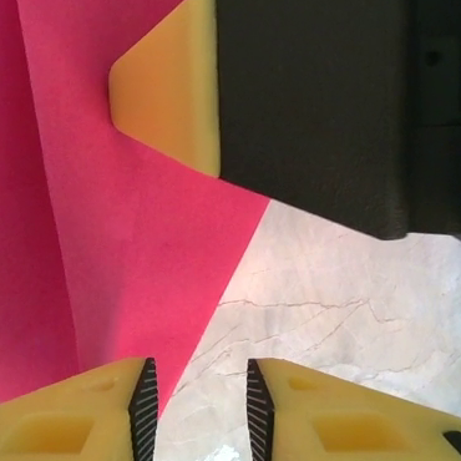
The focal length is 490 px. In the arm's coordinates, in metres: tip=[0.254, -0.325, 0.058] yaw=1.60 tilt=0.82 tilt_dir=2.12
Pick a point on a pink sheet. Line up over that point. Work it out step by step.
Pink sheet: at (142, 252)
Spot straight below the gripper: (91, 329)
Gap right in the image ≈ 0.016 m
Gap up in the image ≈ 0.018 m
Image right, in the arm's axes = (cos(yaw), sin(yaw)) = (cos(1.60), sin(1.60)) = (-0.029, 1.000)
Image up, in the arm's axes = (-sin(yaw), cos(yaw)) = (-1.000, -0.029)
Move = gap right × image right + gap up × image up = 0.016 × (-0.029, 1.000) + 0.018 × (-1.000, -0.029) = (-0.018, 0.015) m
Goal = tip + move = (0.254, -0.325) + (-0.018, 0.015) = (0.236, -0.310) m
Distance to move = √((-0.018)² + 0.015²) = 0.023 m
Lined up before the move (within 0.02 m)? 0.023 ≥ 0.02, so no
